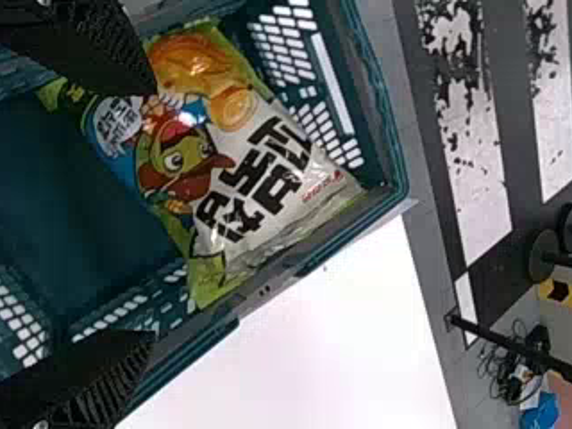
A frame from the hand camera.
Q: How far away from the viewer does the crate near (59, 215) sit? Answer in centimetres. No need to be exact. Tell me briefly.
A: 34 cm.
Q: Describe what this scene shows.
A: A colorful snack bag with a cartoon character and large dark Korean lettering lies in a teal plastic basket. The basket sits by a bright white surface, with dark gripper fingers reaching in from the left. On the right are a gray floor, dark and white panels, and some equipment with cables.
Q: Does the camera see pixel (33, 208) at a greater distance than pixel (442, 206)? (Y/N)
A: N
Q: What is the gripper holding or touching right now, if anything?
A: The gripper's fingers are open and don't appear to be holding anything, though the upper one is very near the snack bag.
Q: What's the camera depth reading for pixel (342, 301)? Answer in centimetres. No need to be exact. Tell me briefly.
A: Around 51 cm.
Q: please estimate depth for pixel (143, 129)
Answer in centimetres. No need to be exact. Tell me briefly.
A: Estimated at 29 cm.
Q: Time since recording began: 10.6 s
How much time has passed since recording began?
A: 10.6 seconds have passed since recording began.
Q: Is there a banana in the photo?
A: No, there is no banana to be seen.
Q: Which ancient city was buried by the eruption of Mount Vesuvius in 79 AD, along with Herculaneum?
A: Pompeii was buried by that eruption.
